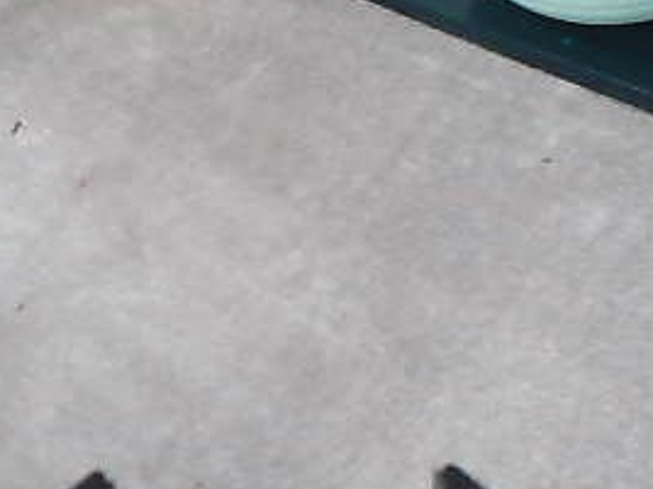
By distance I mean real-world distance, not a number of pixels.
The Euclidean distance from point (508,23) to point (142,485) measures 18.8 cm.
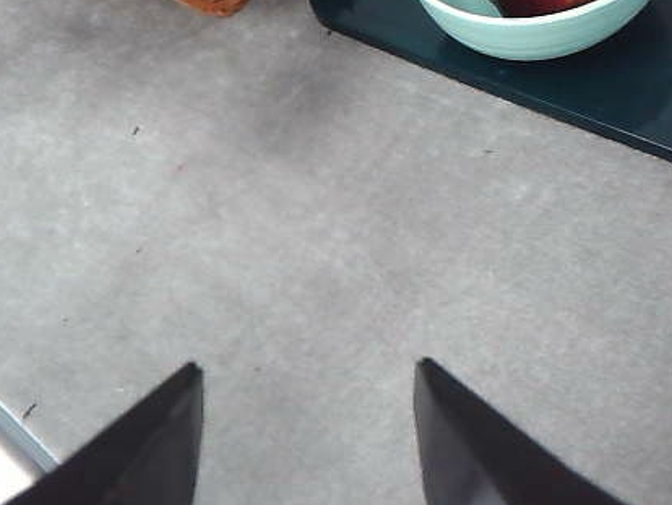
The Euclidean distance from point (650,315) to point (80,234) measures 27.9 cm.
